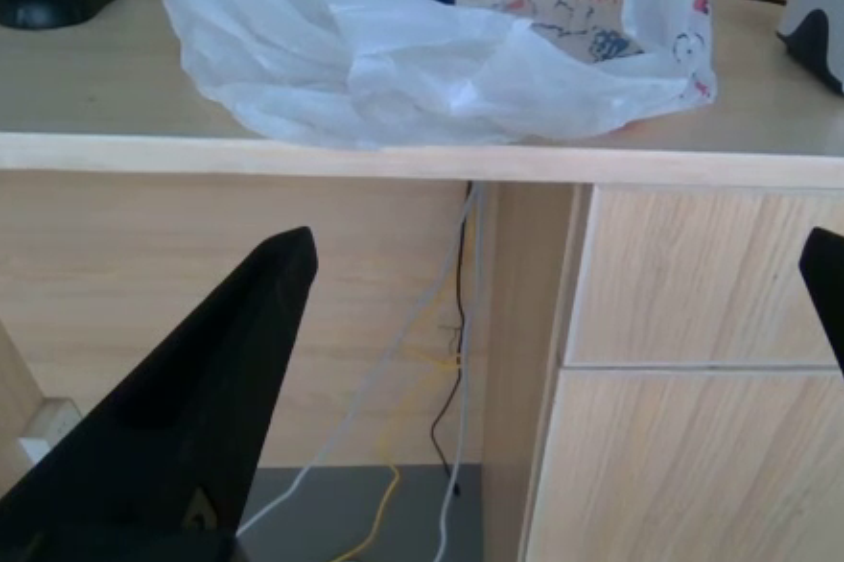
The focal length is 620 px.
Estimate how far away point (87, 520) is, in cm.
6.4
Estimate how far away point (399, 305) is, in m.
0.93
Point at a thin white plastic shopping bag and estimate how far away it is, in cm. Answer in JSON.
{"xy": [442, 48], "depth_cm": 20.3}
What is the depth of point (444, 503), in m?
1.11
